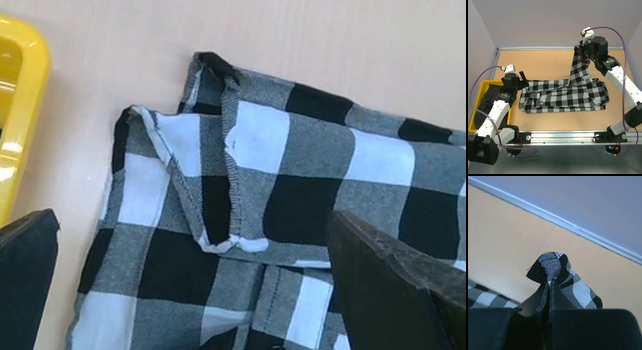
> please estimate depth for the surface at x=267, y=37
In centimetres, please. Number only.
32.1
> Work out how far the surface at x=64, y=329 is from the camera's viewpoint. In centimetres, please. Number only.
27.4
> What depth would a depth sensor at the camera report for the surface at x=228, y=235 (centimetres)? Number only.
27.3
